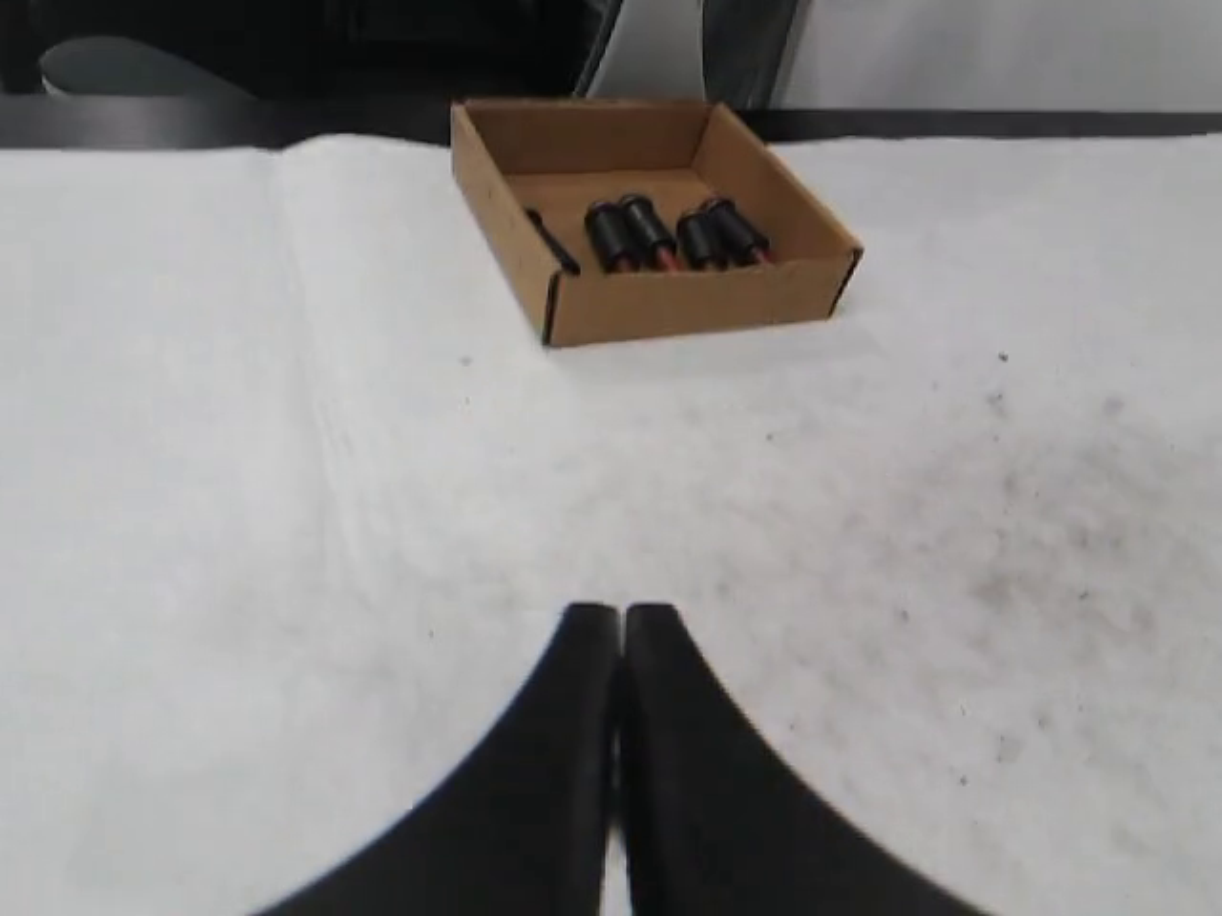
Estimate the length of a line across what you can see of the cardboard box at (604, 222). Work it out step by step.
True size ≈ 16.9 cm
Opposite edges: (479, 224), (834, 219)
Size in the image = √((834 - 479)² + (224 - 219)²) = 355 px
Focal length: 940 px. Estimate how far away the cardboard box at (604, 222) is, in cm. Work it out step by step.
Distance = focal length × true size / size in the image = 940 × 16.9 / 355 = 44.7 cm
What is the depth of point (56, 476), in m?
0.303
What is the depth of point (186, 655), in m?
0.263
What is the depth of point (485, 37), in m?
2.140
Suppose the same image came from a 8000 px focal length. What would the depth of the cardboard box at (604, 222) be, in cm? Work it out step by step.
Distance = focal length × true size / size in the image = 8000 × 16.9 / 355 = 380.8 cm
